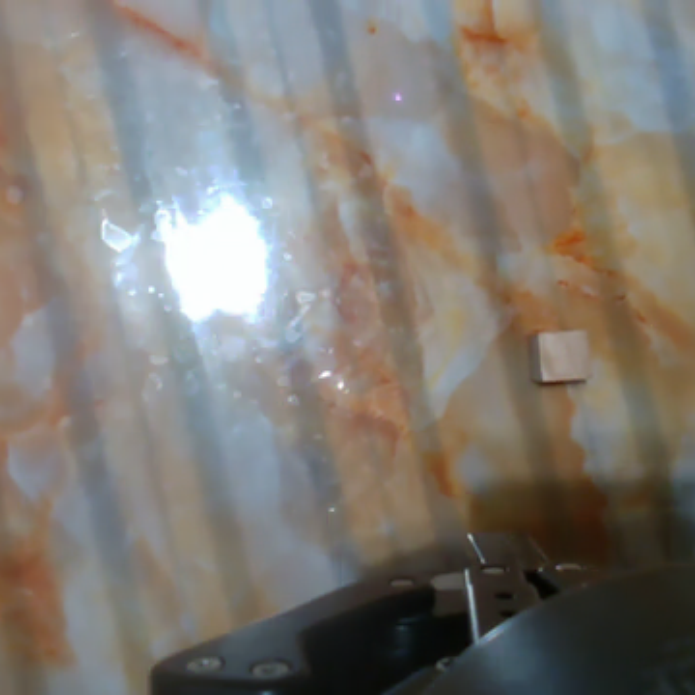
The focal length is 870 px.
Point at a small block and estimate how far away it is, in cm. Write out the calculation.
Location: (558, 348)
Endpoints: (531, 357), (589, 357)
Size in pixels = 589 - 531 = 58 px
Actual size: about 2.3 cm
Depth = focal length * actual size / size in pixels = 870 * 2.3 / 58 = 34.5 cm
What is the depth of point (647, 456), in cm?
36.6
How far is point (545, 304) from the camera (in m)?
0.366
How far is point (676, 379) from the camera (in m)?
0.367
